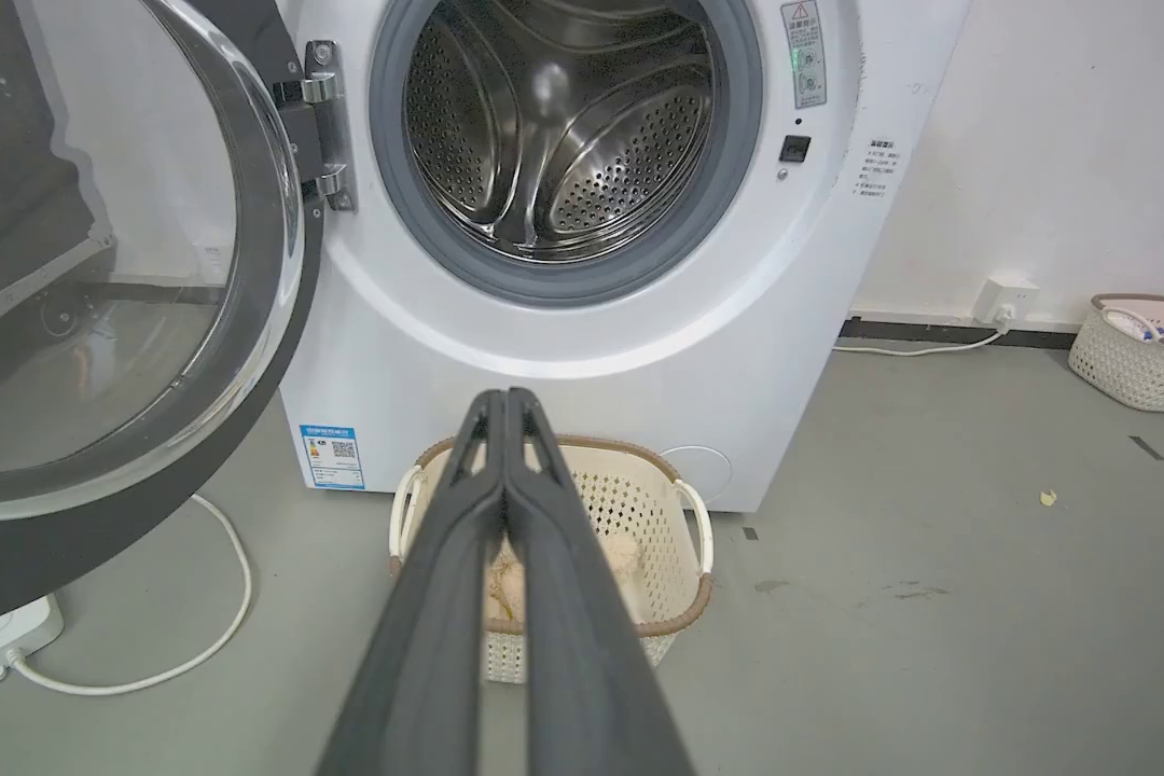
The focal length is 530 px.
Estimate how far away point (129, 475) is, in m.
0.286
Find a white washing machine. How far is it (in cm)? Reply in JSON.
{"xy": [621, 106], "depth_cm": 75.3}
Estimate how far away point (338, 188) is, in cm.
48.2
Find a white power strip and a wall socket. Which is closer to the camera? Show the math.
White power strip: at (27, 626), depth ≈ 54.0 cm
Wall socket: at (1009, 292), depth ≈ 104.5 cm
Comparison: 54.0 < 104.5
Closer: white power strip
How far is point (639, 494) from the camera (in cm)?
62.7
